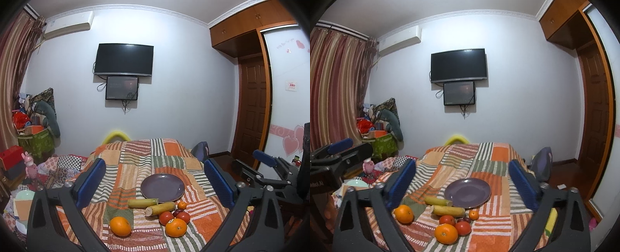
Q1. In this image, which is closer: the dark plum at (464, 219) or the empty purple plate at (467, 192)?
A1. The dark plum

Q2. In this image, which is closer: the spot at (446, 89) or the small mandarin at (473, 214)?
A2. The small mandarin at (473, 214)

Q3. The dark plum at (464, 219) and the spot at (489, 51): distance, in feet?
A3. 5.6 feet

